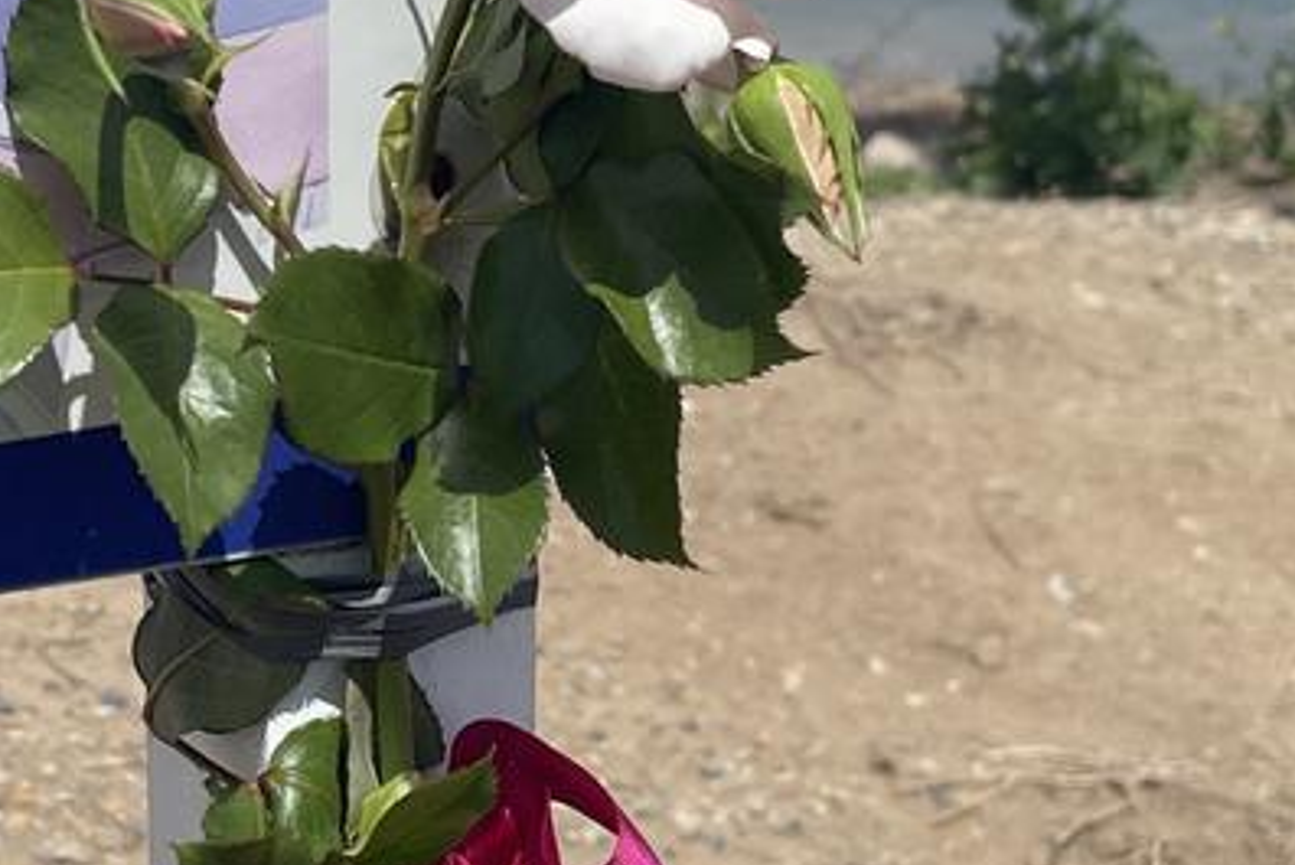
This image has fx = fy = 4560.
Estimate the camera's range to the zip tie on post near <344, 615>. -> ~89 cm
